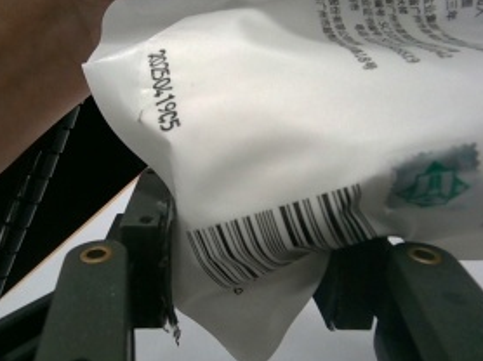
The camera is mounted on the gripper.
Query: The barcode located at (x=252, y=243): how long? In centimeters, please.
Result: Approx. 3.4 cm.
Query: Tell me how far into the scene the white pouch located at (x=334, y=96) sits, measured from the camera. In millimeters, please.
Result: Approx. 72 mm.
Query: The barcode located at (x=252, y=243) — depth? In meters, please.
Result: Approx. 0.074 m.
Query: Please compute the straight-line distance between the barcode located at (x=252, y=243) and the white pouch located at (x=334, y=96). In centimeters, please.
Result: Approx. 3.3 cm.
